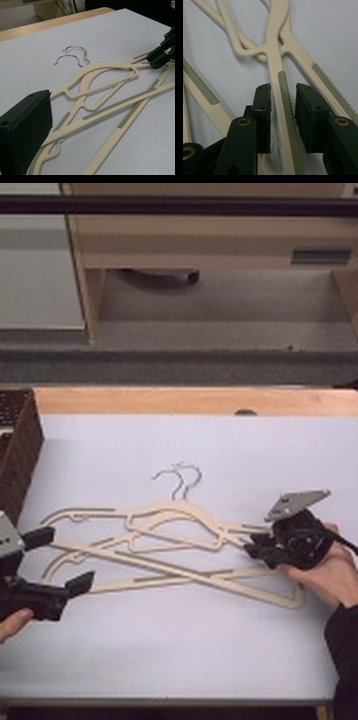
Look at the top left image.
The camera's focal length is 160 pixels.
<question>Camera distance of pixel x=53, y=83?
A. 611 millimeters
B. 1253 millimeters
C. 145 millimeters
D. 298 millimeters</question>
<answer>D.</answer>
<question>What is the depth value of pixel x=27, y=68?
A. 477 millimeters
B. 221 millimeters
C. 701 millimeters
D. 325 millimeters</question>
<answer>D.</answer>
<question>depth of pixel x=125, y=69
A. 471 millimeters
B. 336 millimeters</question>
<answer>B.</answer>
